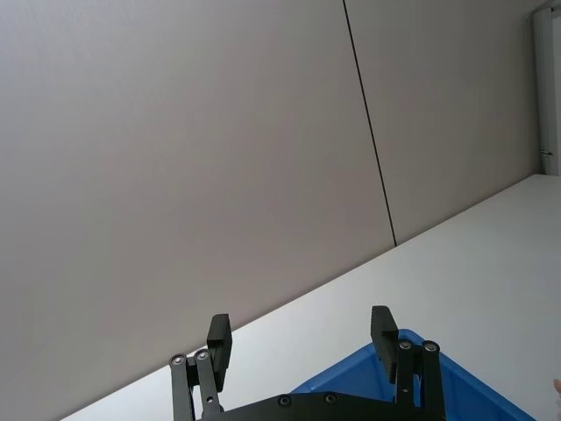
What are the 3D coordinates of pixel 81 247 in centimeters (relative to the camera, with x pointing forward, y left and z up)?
(46.3, 27.0, -5.7)

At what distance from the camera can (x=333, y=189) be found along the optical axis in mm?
603

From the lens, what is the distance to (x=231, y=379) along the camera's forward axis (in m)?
0.464

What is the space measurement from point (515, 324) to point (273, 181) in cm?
38.1

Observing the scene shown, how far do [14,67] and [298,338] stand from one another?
50.5cm

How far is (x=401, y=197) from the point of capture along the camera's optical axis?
0.666 meters

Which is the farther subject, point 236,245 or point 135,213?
point 236,245

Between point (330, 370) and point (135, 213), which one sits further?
point (135, 213)

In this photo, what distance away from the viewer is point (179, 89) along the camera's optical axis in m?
0.481

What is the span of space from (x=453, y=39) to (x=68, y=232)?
0.728 metres

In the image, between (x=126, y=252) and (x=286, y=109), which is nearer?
(x=126, y=252)

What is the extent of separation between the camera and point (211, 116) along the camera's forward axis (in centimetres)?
50.4

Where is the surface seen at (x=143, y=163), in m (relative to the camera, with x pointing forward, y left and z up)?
(0.478, 0.192, 0.058)

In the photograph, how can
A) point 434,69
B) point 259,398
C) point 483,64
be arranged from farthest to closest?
point 483,64 > point 434,69 > point 259,398

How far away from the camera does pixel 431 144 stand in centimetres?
67.2

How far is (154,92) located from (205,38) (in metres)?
0.106

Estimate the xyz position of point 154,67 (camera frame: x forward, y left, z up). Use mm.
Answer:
(465, 172, 187)

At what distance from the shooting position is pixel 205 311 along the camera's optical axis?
1.790 ft

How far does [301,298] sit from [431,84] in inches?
18.26

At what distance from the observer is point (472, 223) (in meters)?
0.678

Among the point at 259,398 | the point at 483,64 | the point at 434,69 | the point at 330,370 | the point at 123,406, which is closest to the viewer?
the point at 330,370

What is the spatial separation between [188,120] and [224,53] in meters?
0.110

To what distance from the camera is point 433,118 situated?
2.176 ft
